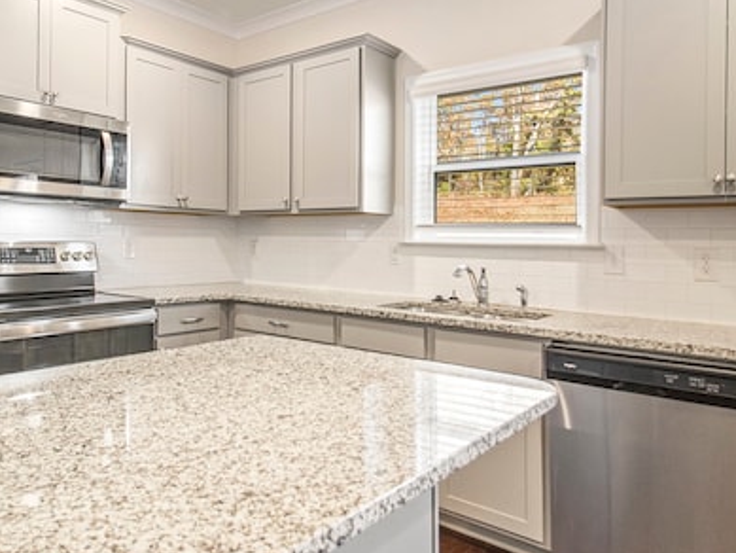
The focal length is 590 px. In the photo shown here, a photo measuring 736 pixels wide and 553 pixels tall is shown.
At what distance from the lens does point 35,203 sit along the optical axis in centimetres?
323

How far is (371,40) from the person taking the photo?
3.38 meters

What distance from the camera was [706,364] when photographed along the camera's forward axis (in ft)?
6.81

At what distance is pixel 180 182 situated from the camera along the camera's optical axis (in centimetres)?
370

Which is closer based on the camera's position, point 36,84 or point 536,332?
point 536,332

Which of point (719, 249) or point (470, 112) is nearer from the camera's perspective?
point (719, 249)

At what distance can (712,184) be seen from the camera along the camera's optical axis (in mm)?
2313

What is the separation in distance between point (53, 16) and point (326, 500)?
3.16 metres

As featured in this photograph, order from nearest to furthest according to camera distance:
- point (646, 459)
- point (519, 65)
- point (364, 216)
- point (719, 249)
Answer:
point (646, 459) < point (719, 249) < point (519, 65) < point (364, 216)

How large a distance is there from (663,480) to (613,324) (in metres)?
0.63

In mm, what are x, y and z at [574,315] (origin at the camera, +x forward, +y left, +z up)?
(2860, -958, -177)

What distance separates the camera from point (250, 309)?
3518mm

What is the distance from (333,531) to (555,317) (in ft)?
7.55

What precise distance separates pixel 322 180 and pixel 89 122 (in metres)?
1.33

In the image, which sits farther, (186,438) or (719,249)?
(719,249)

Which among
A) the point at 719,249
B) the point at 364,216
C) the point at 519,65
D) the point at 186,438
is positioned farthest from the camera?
the point at 364,216

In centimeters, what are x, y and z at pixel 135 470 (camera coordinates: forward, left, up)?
(81, 32, -27)

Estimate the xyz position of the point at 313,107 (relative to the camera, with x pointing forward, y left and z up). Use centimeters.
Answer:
(355, 34, 103)

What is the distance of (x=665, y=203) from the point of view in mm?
2484

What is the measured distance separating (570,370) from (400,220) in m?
1.55

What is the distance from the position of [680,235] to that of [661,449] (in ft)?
3.26

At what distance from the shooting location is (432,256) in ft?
11.4

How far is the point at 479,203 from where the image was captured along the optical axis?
3361mm
